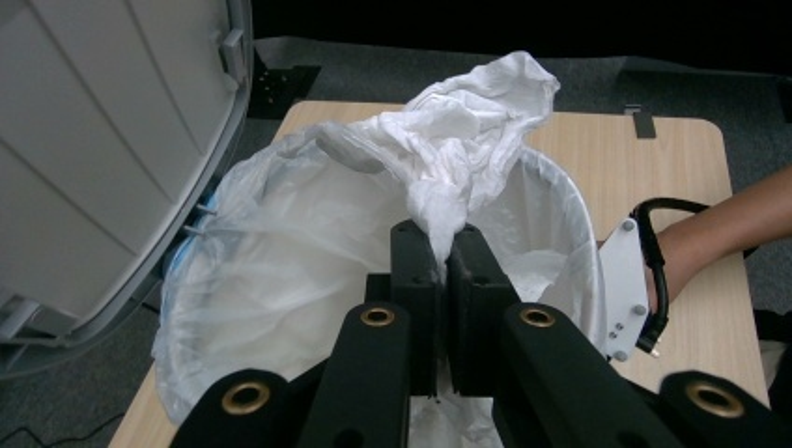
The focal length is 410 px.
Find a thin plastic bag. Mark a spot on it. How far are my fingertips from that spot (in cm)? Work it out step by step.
Where the fingertips would meet: at (430, 251), depth ≈ 11.4 cm
Thin plastic bag: at (432, 163), depth ≈ 12.3 cm
Ahead = object depth − fingertip depth = 12.3 − 11.4 = 0.9 cm
Right of the fingertips ≈ 0.1 cm
Down from the fingertips ≈ -2.6 cm
Straight-line distance = √(ahead² + right² + down²) = √(0.9² + 0.1² + (-2.6)²) = 2.8 cm
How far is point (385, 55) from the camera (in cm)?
169.3
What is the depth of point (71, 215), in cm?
15.2
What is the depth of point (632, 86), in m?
1.37
